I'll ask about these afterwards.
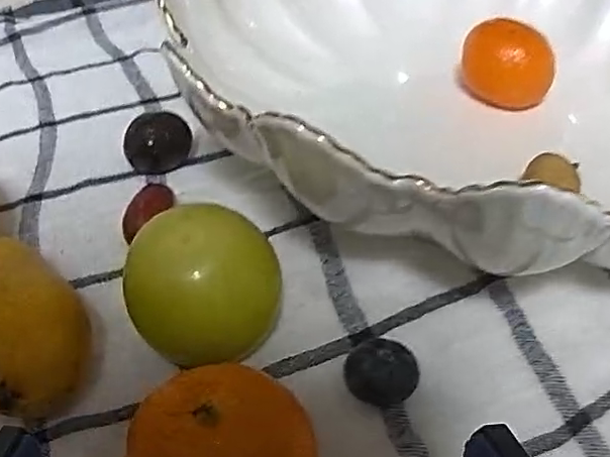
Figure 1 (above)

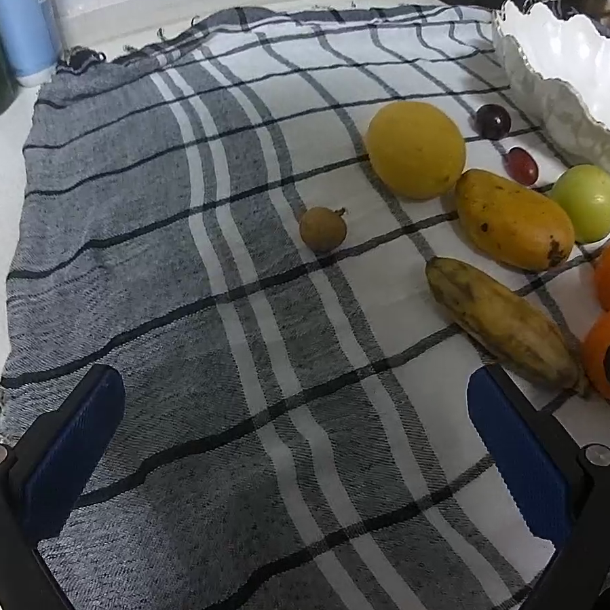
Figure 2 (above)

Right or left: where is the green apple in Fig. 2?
right
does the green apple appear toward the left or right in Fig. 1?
left
